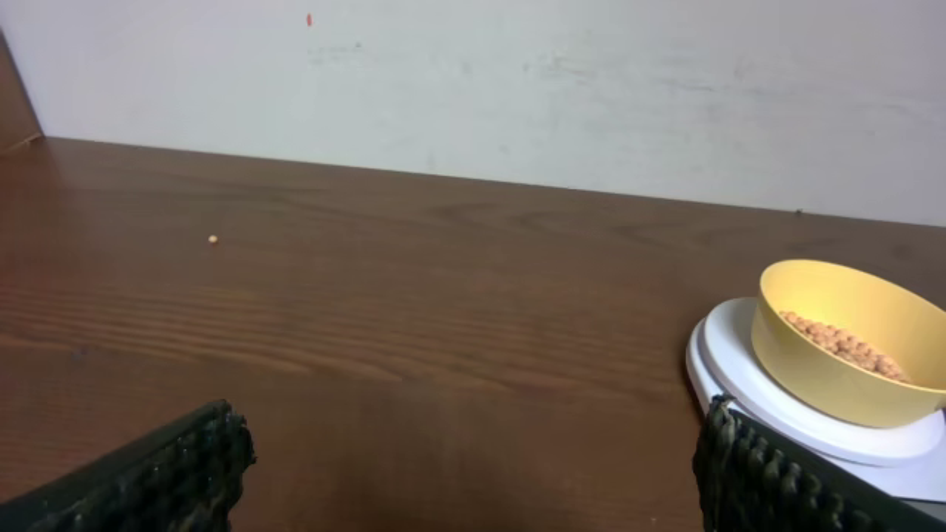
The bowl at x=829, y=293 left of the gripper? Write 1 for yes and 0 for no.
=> 0
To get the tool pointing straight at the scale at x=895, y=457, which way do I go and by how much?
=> Move the gripper 234 millimeters to the right and 141 millimeters down.
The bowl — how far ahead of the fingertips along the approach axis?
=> 219 millimeters.
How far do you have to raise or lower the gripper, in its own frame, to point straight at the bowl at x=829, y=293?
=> The up/down move of the end effector in its own frame that lines it up with the bowl at x=829, y=293 is 90 millimeters down.
